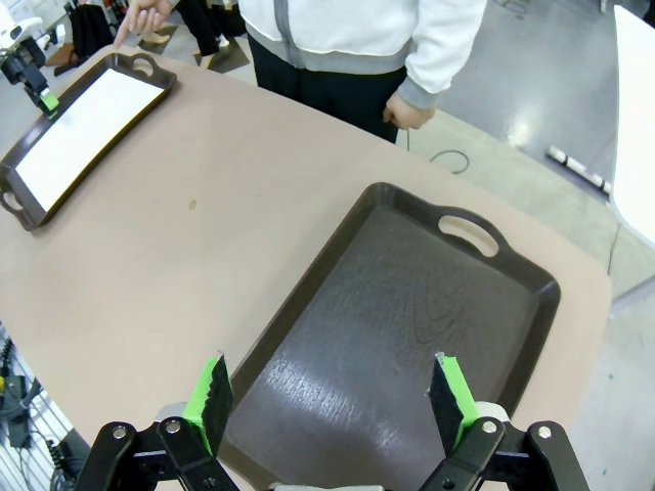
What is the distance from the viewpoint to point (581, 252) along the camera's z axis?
1.496 ft

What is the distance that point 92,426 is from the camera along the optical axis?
382mm

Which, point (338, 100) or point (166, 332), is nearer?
point (166, 332)

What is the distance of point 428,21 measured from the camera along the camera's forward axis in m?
0.444

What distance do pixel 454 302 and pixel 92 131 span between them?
68.2cm

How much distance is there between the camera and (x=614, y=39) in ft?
6.978

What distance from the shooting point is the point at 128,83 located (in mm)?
628

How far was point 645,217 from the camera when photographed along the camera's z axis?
0.485 meters

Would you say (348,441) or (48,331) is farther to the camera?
(48,331)

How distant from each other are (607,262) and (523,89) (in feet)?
3.615

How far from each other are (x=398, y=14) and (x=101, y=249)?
555mm

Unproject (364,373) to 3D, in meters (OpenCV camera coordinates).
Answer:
(0.041, 0.135, 0.402)

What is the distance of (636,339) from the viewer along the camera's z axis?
1.236 meters

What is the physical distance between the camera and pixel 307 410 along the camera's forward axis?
0.388m

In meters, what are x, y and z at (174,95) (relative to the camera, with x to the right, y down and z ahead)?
(-0.282, -0.290, 0.602)

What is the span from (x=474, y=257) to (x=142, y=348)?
44.1cm

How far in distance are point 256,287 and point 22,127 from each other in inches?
28.76

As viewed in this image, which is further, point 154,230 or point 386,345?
point 154,230

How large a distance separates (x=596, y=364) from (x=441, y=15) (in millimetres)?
1475

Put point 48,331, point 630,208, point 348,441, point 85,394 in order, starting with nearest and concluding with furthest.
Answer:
point 348,441 → point 85,394 → point 48,331 → point 630,208

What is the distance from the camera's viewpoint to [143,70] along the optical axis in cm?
64.1

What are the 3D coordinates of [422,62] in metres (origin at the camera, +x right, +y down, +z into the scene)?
(0.142, -0.288, 0.499)

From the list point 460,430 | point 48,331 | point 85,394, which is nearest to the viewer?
point 460,430
